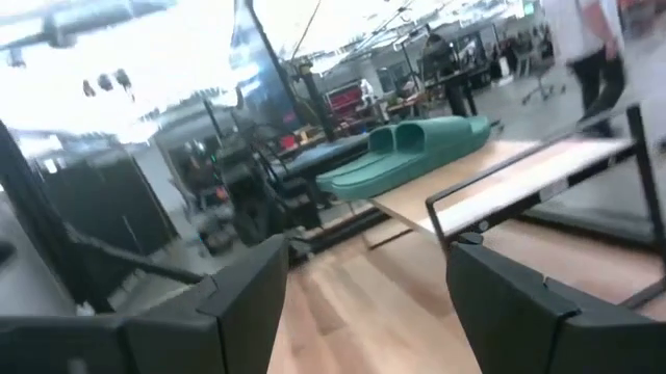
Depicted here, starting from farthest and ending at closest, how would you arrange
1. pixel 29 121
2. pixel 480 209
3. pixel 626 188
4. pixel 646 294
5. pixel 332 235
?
pixel 29 121
pixel 332 235
pixel 626 188
pixel 646 294
pixel 480 209

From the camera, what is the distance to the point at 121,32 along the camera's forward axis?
2992 mm

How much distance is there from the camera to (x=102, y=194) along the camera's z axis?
3.003 meters

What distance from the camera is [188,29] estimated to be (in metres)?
3.027

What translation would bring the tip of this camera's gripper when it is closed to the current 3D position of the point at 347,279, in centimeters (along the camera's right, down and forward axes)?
(1.3, 13.9, 47.5)

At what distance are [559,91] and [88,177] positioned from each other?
4302 mm

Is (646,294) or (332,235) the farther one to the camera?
(332,235)

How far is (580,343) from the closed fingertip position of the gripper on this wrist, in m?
0.063

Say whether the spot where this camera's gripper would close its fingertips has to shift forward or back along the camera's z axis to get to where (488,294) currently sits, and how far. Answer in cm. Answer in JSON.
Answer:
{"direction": "back", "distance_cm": 3.0}

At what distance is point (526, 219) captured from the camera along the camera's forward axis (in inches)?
21.71

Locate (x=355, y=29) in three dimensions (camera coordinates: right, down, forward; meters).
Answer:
(0.203, -1.483, 3.130)

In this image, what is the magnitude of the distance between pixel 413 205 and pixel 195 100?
3.131 meters

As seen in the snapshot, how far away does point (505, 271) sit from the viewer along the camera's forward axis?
77 mm

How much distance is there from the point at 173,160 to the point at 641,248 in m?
3.255

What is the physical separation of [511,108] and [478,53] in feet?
2.020

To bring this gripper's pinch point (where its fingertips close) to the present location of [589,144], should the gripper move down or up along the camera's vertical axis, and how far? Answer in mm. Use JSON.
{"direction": "up", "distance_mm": 61}

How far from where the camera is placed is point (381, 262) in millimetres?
601

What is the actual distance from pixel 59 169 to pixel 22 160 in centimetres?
300.7

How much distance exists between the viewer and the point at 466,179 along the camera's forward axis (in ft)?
1.211

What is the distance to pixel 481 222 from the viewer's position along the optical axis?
0.273 m

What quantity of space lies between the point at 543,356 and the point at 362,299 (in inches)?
18.25

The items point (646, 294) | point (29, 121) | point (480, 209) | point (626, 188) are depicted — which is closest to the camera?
point (480, 209)

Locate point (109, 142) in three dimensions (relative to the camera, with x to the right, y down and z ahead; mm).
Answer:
(-2005, -415, 3004)

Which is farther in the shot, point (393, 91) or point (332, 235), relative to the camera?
point (393, 91)

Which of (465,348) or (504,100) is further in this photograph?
(504,100)

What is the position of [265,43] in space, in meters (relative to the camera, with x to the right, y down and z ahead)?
(-0.328, -0.708, 1.633)

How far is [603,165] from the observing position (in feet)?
0.955
